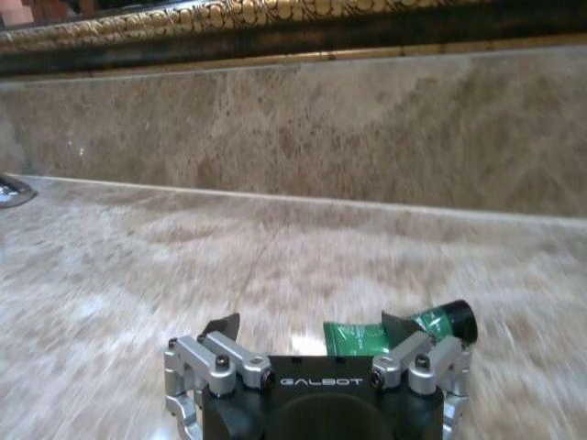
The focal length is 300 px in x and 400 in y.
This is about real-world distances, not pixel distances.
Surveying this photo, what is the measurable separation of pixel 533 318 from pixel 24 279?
0.494m

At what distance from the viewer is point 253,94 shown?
1.165 feet

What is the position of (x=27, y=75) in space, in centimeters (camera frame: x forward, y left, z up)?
(46.2, 42.1, 17.7)

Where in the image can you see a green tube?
(389, 331)

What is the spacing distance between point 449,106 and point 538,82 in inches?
2.90

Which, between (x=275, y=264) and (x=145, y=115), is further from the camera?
(x=145, y=115)

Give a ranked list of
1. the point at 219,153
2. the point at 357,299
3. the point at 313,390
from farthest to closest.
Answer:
the point at 219,153 > the point at 357,299 > the point at 313,390

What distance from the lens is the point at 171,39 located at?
35.3 cm

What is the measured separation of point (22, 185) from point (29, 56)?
0.514 ft

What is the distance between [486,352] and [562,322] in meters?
0.069

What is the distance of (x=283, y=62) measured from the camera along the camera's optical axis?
1.088 feet

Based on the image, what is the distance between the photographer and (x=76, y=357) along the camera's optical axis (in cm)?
24.1

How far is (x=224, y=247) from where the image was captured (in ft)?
1.085

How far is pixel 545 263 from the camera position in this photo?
0.894 feet

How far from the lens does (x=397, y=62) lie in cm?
29.7

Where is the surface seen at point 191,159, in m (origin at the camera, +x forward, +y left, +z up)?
(0.419, 0.149, 0.071)

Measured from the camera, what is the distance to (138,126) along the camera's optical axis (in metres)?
0.427

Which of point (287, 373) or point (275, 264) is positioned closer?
point (287, 373)
